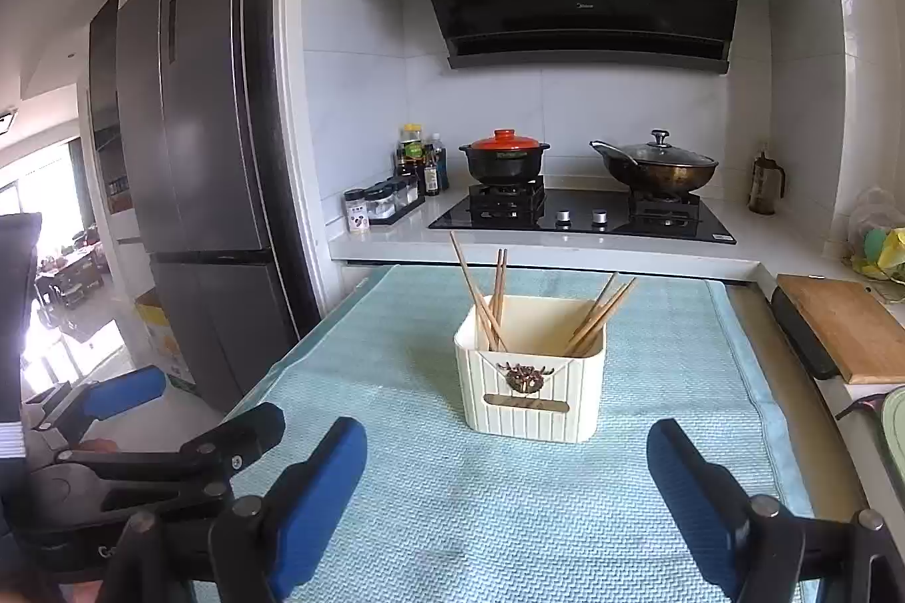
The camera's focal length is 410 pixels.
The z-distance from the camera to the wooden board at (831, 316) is 20.0 inches.
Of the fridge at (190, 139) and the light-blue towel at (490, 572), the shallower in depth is the light-blue towel.
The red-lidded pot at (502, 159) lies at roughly 40.8 inches from the camera.
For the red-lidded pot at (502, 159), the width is 8.1 inches.
